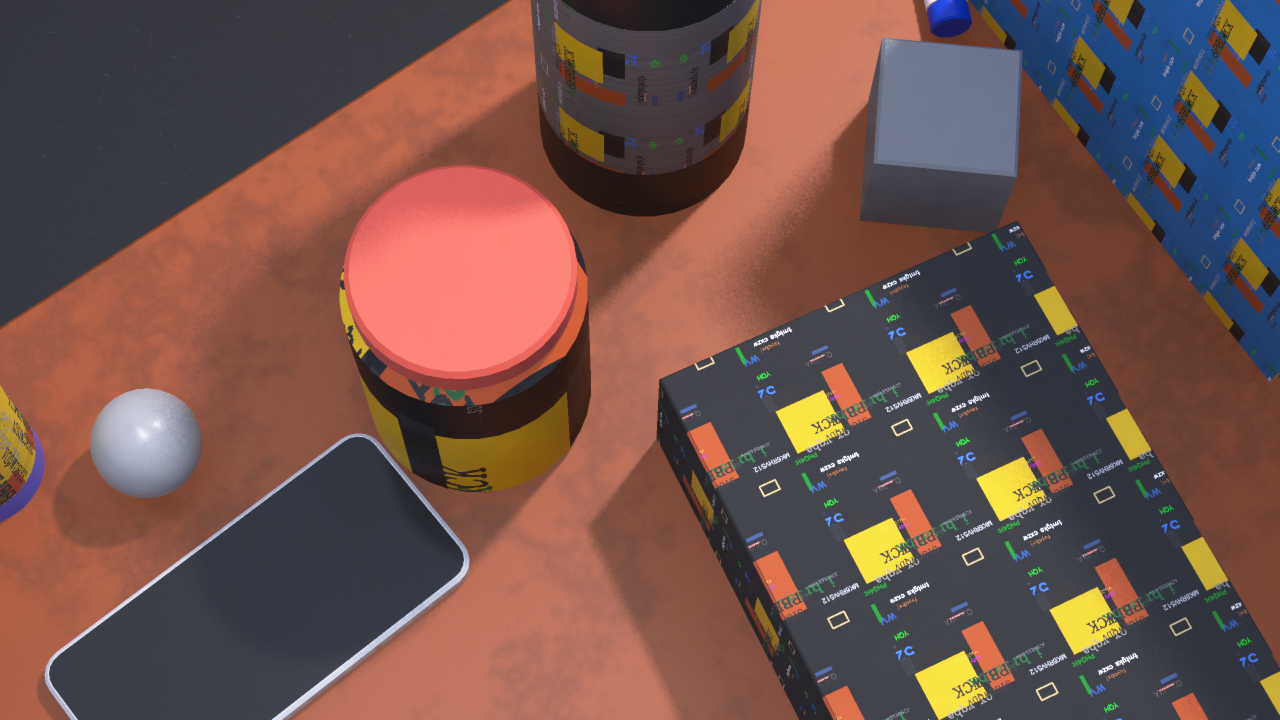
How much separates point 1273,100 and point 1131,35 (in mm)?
83

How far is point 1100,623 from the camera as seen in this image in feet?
2.606

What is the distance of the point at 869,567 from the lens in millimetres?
801

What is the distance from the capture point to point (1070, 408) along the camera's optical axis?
824 millimetres

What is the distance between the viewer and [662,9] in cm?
76.8

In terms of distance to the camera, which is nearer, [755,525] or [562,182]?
[755,525]

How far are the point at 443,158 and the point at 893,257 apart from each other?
0.194m

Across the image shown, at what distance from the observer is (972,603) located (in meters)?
0.797

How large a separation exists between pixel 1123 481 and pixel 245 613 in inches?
13.27

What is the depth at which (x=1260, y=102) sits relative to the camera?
31.21 inches

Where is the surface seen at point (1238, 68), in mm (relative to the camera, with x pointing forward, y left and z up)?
(794, -215, 105)

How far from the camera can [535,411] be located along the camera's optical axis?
811mm

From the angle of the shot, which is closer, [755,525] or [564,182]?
[755,525]

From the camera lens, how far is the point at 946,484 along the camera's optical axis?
813 mm

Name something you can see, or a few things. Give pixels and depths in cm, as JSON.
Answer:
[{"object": "phone", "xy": [270, 600], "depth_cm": 85.7}, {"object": "ball", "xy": [146, 443], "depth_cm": 84.5}]

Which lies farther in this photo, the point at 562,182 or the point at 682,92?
the point at 562,182

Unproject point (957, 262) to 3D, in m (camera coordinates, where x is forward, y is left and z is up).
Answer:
(0.845, -0.121, 0.037)

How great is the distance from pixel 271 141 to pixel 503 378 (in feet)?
2.939
